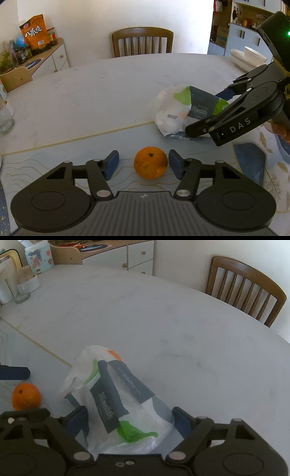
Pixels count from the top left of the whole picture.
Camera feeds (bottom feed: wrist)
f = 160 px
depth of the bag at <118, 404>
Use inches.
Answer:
approx. 3.9in
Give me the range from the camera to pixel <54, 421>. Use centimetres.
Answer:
approx. 8.0cm
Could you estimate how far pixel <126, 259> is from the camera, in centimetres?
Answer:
approx. 67.2cm
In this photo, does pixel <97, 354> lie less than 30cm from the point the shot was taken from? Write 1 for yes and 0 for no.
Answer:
1
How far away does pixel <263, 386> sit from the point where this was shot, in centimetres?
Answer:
approx. 18.9cm
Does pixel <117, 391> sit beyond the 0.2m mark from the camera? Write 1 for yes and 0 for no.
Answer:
0
